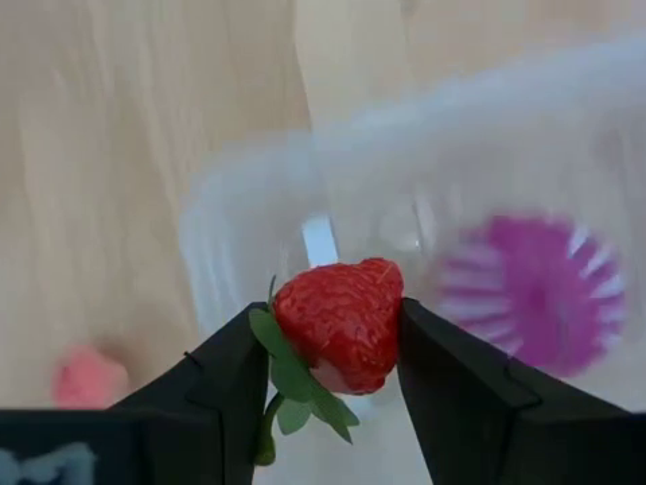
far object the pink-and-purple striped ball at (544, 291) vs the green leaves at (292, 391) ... The pink-and-purple striped ball
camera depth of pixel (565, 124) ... 17.9 centimetres
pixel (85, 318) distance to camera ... 19.3 centimetres
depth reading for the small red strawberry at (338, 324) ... 9.3 centimetres
